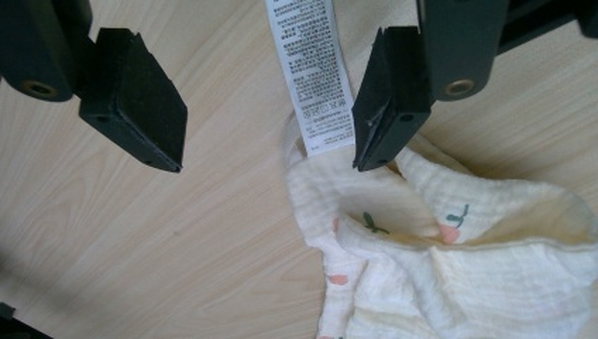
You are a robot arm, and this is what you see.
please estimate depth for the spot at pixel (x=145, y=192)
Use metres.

about 0.228 meters

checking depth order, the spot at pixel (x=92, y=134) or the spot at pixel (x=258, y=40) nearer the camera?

the spot at pixel (x=258, y=40)

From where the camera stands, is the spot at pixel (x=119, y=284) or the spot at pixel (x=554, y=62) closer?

the spot at pixel (x=554, y=62)

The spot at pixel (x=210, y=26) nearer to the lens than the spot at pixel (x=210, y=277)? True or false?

true

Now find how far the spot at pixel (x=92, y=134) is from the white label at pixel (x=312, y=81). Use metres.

about 0.157 meters

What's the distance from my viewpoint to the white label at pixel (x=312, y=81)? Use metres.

about 0.155 meters

